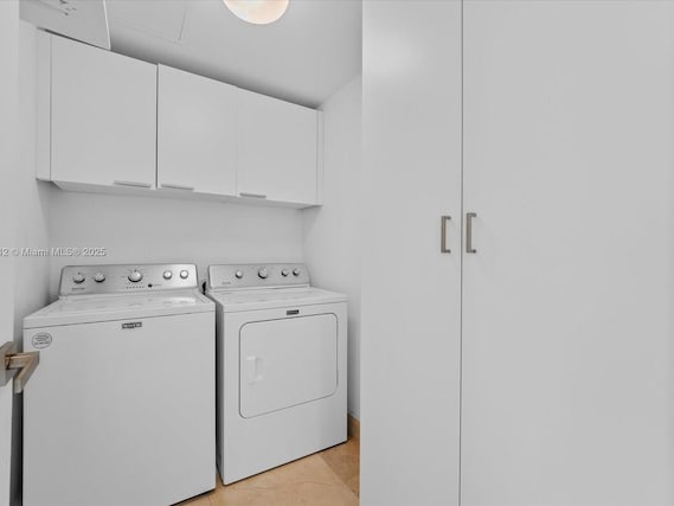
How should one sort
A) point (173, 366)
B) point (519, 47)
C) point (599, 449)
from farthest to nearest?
1. point (173, 366)
2. point (519, 47)
3. point (599, 449)

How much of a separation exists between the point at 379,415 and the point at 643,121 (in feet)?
3.81

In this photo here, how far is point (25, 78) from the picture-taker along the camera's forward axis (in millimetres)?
1336

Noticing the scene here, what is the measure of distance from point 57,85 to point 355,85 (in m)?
1.62

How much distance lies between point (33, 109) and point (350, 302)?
195 cm

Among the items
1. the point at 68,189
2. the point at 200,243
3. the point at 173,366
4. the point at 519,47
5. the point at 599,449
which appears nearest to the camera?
the point at 599,449

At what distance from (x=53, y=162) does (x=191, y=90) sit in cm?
82

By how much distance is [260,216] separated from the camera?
2467 millimetres

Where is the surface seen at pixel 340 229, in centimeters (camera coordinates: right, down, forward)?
(2, -16, 219)

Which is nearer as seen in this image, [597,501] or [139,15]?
[597,501]

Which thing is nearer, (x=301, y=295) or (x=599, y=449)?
(x=599, y=449)

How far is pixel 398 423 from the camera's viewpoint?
1149 mm

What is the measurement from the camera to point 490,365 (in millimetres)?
875

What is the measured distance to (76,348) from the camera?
1.28 metres

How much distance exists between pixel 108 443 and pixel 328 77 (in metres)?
2.30

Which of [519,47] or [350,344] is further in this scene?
[350,344]

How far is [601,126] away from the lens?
67 cm

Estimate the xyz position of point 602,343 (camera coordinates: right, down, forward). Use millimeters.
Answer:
(562, 191, 677)

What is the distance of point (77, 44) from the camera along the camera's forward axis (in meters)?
1.59

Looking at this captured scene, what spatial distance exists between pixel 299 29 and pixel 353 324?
5.71ft

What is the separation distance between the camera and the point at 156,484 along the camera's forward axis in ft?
4.67

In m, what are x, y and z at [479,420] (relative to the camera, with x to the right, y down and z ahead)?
(0.40, 0.48, 0.90)

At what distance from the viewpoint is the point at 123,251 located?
197 cm
